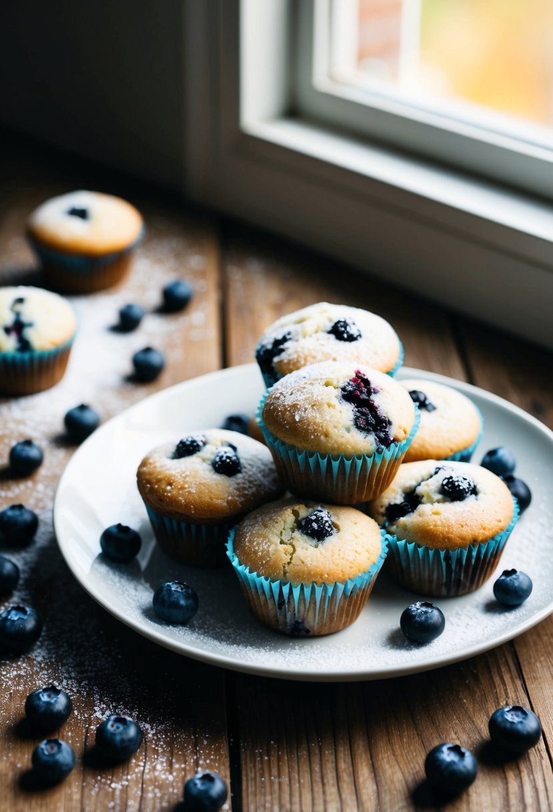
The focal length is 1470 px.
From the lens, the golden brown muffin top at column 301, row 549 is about six hundred forty-eight millimetres away.
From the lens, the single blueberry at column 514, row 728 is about six hundred twelve millimetres away.
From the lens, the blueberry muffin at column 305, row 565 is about six hundred forty-two millimetres away.
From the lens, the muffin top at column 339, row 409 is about six hundred sixty-seven millimetres away.
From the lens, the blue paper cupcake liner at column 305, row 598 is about six hundred forty-three millimetres away.
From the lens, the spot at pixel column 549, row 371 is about eight hundred seventy-five millimetres away.
